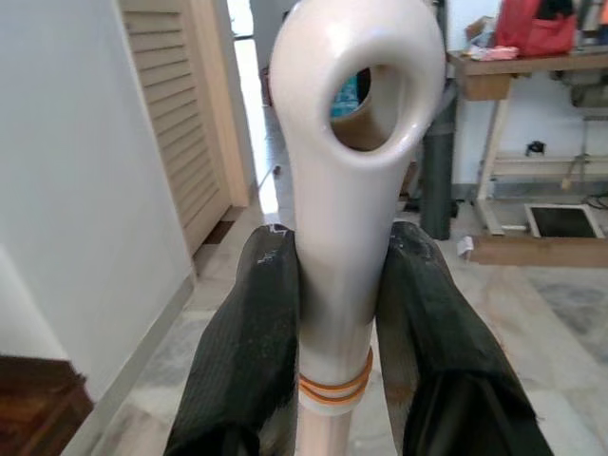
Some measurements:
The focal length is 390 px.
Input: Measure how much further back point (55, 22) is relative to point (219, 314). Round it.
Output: about 28 inches
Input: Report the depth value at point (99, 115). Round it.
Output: about 34 inches
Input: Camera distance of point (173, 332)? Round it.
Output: about 44 inches
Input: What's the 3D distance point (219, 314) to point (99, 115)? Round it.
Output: about 38 inches
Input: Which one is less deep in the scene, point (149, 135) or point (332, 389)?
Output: point (332, 389)
